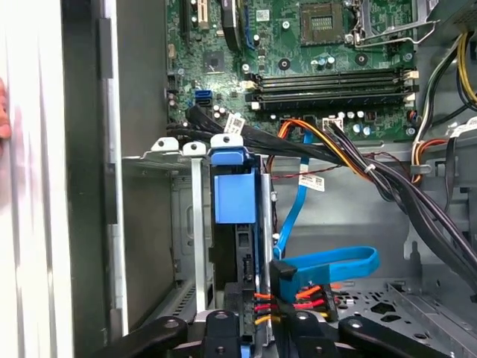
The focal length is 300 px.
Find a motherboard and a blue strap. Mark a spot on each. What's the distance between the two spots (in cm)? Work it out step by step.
Motherboard: at (265, 61), depth ≈ 29.9 cm
Blue strap: at (292, 216), depth ≈ 24.7 cm
Difference across the image ≈ 15.2 cm
Depth difference = 29.9 - 24.7 = 5.2 cm
Total distance = √(difference across the image² + depth difference²) = √(15.2² + 5.2²) = 16.1 cm
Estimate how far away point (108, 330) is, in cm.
15.2
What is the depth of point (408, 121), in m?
0.28
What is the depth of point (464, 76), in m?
0.26
